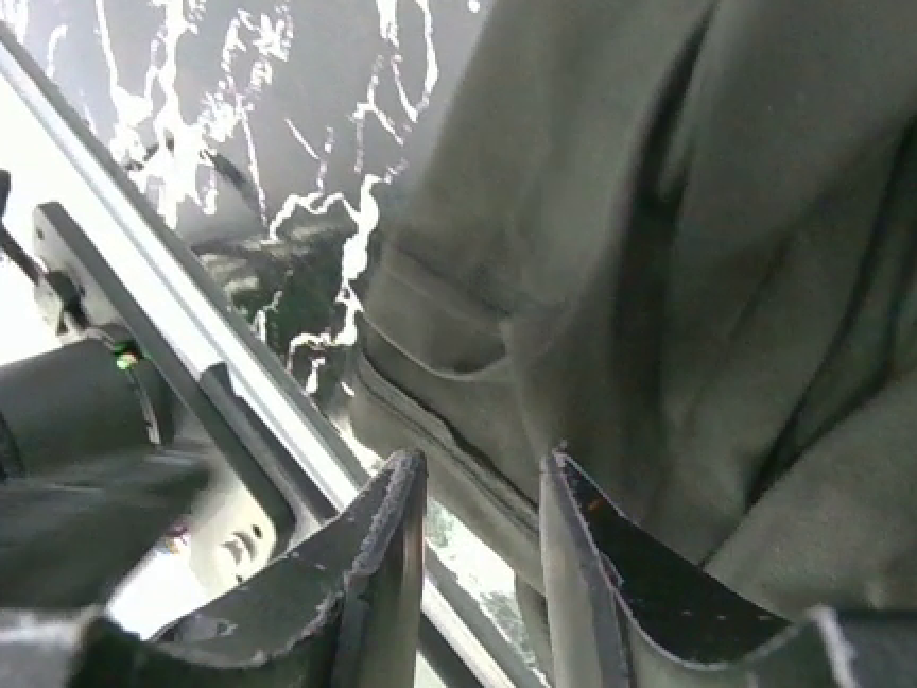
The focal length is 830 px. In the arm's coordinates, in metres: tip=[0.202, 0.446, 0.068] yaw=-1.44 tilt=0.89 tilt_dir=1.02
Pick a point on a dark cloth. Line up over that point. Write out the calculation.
Dark cloth: pixel (780, 226)
Spot straight below the gripper: (589, 414)
Error right in the image ≈ 0.034 m
Error up in the image ≈ 0.043 m
Image right, in the arm's axes = (cos(yaw), sin(yaw)) = (cos(-1.44), sin(-1.44)) = (0.130, -0.991)
Image up, in the arm's axes = (-sin(yaw), cos(yaw)) = (0.991, 0.130)
Move = error right × image right + error up × image up = 0.034 × (0.130, -0.991) + 0.043 × (0.991, 0.130) = (0.047, -0.028) m
Goal = tip + move = (0.202, 0.446) + (0.047, -0.028) = (0.249, 0.418) m
Distance to move = √(0.047² + (-0.028)²) = 0.055 m
Lined up before moving (within 0.02 m)? 0.055 ≥ 0.02, so no
